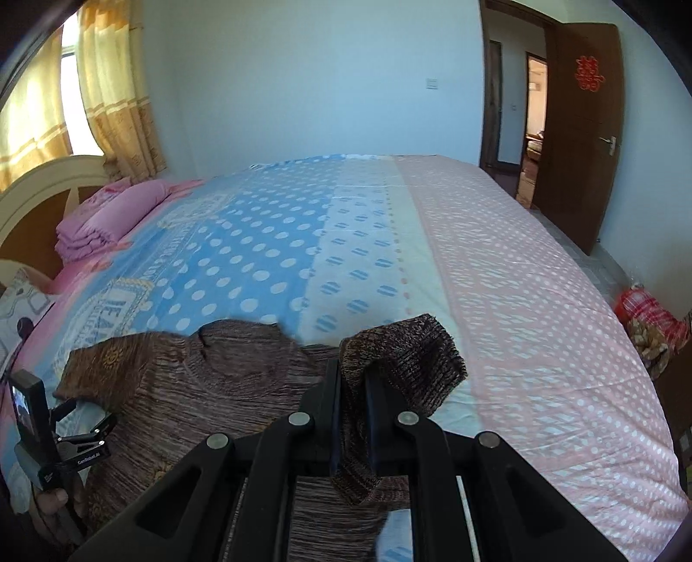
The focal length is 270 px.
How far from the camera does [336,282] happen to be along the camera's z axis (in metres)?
0.439

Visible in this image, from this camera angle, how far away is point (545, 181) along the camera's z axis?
1.828 meters

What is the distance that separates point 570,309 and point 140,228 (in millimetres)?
1305

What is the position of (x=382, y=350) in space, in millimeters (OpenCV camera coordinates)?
(16, 25, 124)

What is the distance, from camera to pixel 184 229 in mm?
682

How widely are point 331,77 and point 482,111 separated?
119.2 centimetres

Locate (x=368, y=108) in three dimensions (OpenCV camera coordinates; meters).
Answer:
(0.150, -1.415, 1.614)

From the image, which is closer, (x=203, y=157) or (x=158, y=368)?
(x=158, y=368)

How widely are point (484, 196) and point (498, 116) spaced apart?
3.285m

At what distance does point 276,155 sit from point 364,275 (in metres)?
1.899

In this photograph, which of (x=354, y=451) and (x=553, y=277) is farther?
(x=553, y=277)

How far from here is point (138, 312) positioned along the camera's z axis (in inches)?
16.67

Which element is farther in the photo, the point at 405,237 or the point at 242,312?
the point at 405,237

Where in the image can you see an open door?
[580,130]

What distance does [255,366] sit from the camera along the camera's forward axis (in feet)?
1.040

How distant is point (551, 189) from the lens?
1.772m

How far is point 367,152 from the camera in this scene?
184.7 centimetres

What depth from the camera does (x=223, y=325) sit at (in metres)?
0.358
